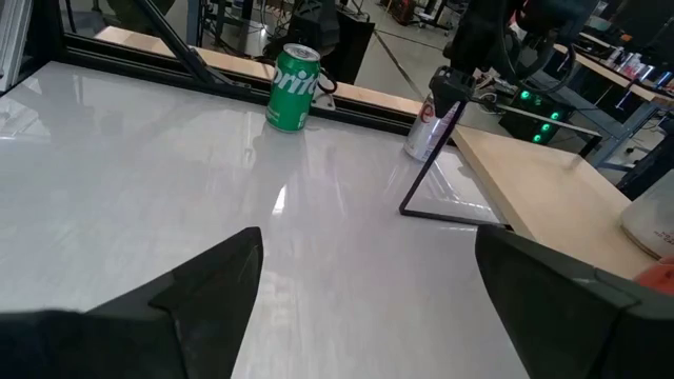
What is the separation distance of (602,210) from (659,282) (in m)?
0.15

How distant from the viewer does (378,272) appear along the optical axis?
386 mm

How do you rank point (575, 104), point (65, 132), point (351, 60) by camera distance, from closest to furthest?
1. point (65, 132)
2. point (351, 60)
3. point (575, 104)

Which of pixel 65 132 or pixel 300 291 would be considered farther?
pixel 65 132

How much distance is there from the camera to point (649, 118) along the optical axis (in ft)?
9.26

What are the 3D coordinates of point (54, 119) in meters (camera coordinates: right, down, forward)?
(-0.348, -0.086, 0.416)

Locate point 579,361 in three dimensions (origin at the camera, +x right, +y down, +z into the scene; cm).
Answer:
(4.9, 3.4, 6.7)

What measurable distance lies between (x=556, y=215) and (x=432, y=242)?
0.17m

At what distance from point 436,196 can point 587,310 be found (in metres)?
0.49

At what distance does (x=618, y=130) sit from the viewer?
9.625ft

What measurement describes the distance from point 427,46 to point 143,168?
5.31 metres

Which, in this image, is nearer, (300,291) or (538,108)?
(300,291)

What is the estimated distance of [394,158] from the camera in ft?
1.96

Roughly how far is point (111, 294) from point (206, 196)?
0.15 meters

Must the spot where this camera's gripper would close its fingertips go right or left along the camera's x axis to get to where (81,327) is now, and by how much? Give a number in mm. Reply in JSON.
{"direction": "left", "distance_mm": 42}

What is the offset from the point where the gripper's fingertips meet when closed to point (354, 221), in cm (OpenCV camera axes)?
(1.3, 2.3, 33.1)

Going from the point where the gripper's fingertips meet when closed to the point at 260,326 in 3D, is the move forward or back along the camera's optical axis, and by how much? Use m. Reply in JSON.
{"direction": "forward", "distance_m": 0.189}

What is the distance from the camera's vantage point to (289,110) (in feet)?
1.74

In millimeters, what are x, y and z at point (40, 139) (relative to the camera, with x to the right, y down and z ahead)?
(-337, -57, 384)

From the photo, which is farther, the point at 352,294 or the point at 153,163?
the point at 153,163

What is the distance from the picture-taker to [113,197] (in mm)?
355

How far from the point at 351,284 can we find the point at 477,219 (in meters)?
0.27

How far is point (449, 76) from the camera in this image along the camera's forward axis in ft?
1.48

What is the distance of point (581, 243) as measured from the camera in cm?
28.1

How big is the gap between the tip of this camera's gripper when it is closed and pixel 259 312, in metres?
0.23

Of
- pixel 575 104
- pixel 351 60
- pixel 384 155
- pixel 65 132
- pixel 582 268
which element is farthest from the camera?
pixel 575 104

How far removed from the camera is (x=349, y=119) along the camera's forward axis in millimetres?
640
